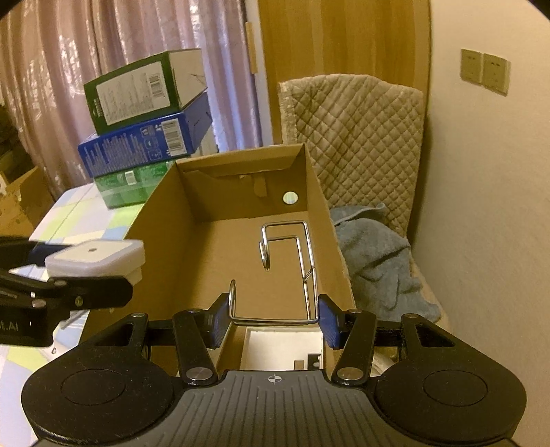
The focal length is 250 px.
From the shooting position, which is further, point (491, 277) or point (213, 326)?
point (491, 277)

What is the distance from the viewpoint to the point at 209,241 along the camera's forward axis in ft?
1.381

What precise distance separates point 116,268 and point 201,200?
30.9 cm

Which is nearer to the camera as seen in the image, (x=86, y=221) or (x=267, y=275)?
(x=267, y=275)

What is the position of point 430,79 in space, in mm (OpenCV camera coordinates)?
(482, -486, 575)

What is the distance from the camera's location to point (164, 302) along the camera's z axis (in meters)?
0.312

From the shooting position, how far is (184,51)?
0.413 metres

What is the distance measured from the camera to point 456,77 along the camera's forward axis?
46.4cm

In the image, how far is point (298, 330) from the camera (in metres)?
0.280

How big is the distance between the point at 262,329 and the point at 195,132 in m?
0.407

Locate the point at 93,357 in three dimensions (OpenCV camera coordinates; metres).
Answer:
(-0.051, 0.033, 0.053)

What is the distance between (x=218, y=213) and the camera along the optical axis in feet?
1.475

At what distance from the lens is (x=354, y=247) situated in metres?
0.628

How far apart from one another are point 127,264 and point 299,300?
0.227m

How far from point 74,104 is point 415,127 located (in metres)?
1.828

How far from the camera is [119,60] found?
1007 millimetres

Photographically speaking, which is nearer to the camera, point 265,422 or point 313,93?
point 265,422

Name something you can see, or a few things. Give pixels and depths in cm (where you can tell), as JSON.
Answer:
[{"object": "cardboard box", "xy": [162, 220], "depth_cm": 33.2}, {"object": "wire hook", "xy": [288, 268]}]
